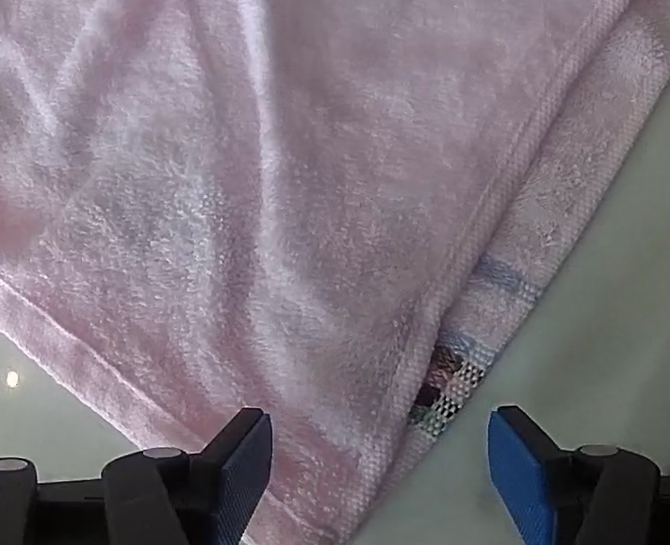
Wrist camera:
Estimate how far from the lens the point at [630, 439] is. Use m. Tell me briefly. Depth: 0.158 meters.
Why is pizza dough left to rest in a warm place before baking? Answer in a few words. So the yeast makes it rise
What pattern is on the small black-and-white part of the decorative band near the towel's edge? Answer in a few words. Small checks
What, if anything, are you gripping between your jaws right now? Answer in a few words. Nothing, the jaws are open
Does the camera see the point at [603, 317] from a shorter distance than the point at [127, 27]? (yes/no) Yes.
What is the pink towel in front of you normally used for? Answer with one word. Drying
Using depth, how far is the pink towel at [294, 23] from the point at [630, 439] in m? Tell me briefly. It comes to 0.143 meters.
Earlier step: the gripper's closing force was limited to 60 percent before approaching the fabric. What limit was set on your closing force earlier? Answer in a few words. 60 percent
Taking 0.08 meters as the threshold, is the pink towel at [294, 23] beyond it from the camera? (yes/no) Yes.
